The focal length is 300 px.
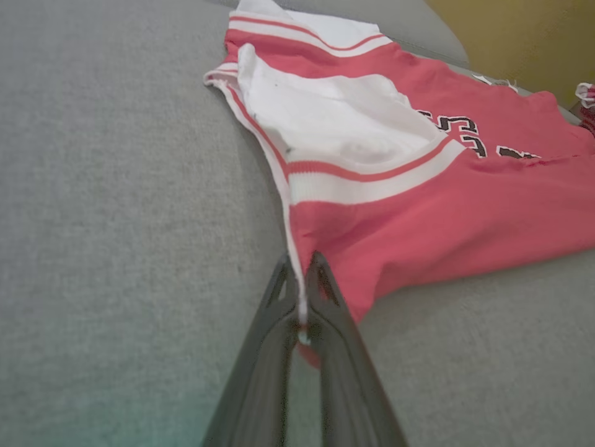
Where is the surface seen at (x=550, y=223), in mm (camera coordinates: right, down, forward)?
(168, 0, 194)

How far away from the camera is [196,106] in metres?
0.16

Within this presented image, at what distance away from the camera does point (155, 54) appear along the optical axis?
183 millimetres

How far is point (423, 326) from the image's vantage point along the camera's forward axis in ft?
0.43

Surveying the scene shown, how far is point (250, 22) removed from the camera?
0.713 feet

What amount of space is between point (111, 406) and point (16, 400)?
0.02 meters

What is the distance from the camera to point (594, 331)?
0.564 ft

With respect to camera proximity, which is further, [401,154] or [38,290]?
[401,154]

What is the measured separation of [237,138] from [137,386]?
119mm

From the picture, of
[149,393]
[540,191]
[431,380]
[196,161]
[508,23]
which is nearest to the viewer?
[149,393]

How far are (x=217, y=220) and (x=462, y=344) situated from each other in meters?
0.12

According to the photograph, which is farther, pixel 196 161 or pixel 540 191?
pixel 540 191

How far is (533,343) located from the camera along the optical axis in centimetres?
14.9

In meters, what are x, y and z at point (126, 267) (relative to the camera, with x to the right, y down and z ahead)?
(-0.060, 0.015, 0.105)

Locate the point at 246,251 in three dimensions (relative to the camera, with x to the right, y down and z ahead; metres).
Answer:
(-0.021, 0.012, 0.123)

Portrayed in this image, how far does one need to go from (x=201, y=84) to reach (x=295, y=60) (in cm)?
7.6

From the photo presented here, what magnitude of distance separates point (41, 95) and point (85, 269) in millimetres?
95

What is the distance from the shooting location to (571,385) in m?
0.14

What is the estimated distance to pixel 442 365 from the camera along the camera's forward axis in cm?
12.5

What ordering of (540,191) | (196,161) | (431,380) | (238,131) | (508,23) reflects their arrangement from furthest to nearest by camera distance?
(508,23), (540,191), (238,131), (196,161), (431,380)

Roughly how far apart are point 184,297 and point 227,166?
67 mm

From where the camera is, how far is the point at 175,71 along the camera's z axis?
178 mm

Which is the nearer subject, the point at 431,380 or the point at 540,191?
the point at 431,380
